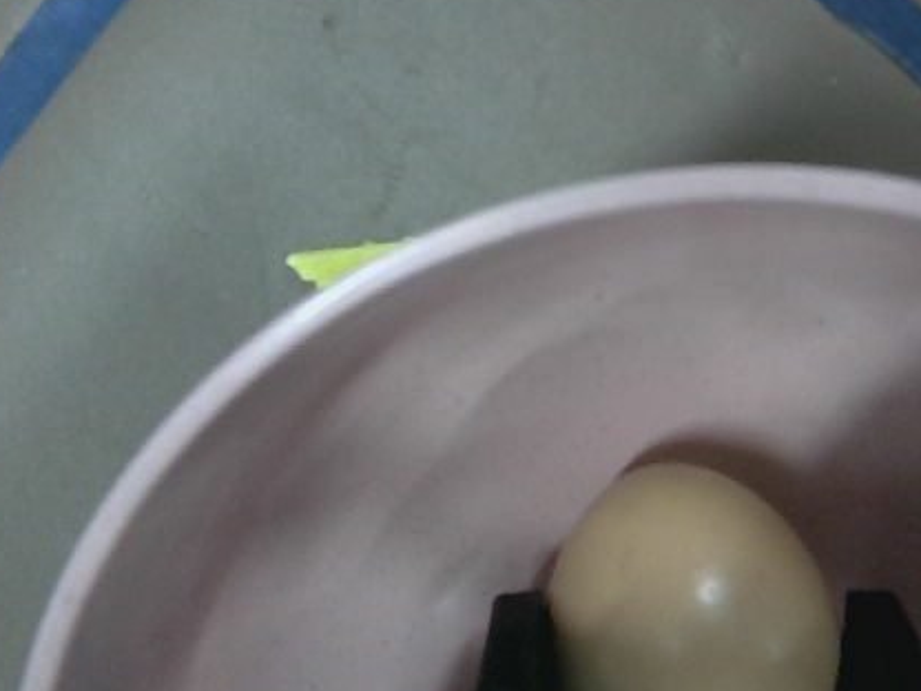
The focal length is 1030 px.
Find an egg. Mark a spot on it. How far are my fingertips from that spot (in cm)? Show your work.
Where the fingertips would meet: at (692, 658), depth ≈ 16.0 cm
Egg: at (691, 605), depth ≈ 13.9 cm
Ahead = object depth - fingertip depth = 13.9 - 16.0 = -2.1 cm
Right of the fingertips ≈ -0.2 cm
Down from the fingertips ≈ -1.5 cm
Distance = √(ahead² + right² + down²) = √((-2.1)² + (-0.2)² + (-1.5)²) = 2.6 cm
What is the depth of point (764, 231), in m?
0.123
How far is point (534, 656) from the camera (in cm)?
13.6
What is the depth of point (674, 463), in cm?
15.5
